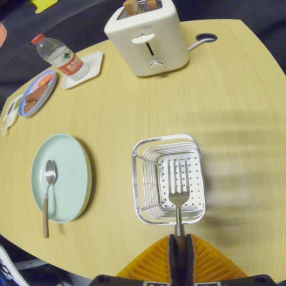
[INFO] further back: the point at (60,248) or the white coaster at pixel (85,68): white coaster at pixel (85,68)
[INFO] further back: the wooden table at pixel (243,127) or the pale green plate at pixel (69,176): pale green plate
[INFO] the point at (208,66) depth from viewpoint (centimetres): 32
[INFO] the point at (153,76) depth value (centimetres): 36
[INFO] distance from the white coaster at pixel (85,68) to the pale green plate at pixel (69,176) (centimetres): 34
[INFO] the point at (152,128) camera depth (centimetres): 32
